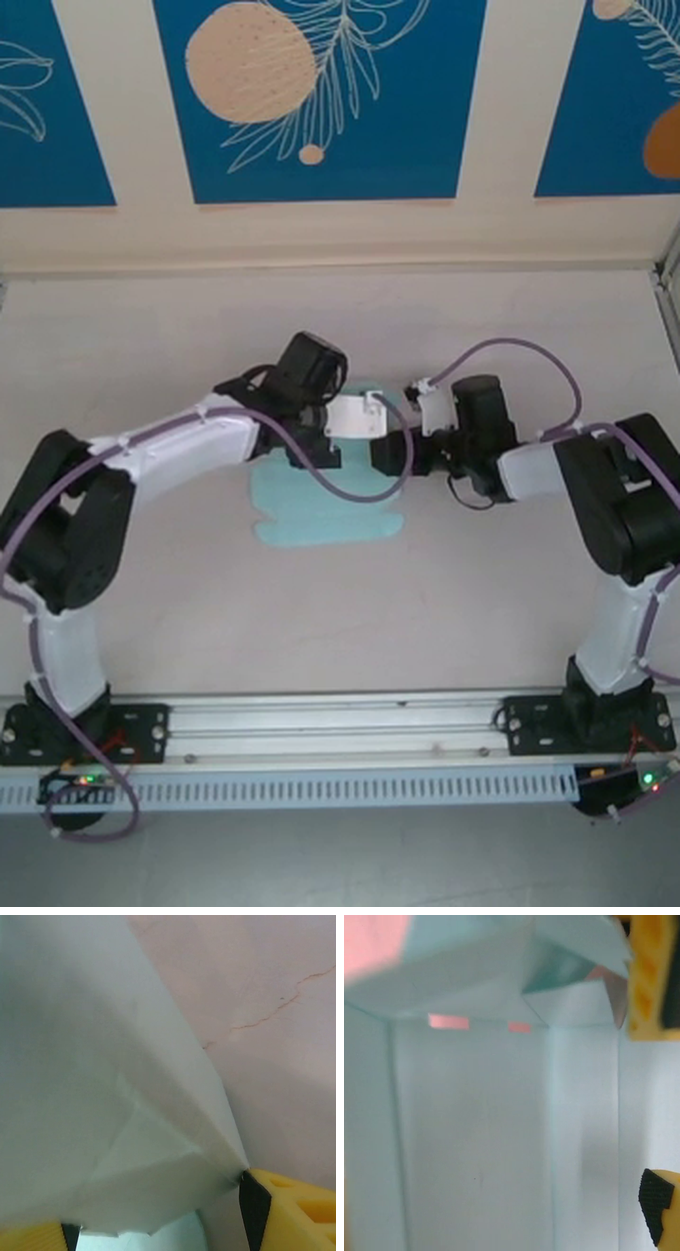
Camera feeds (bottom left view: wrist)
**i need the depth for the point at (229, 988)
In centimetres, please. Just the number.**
14.2

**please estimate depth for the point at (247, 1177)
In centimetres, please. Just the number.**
8.7

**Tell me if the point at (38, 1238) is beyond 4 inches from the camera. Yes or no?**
No.

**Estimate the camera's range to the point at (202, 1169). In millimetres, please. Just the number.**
79

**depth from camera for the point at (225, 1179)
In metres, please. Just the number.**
0.094

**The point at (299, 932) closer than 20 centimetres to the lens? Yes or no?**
Yes.

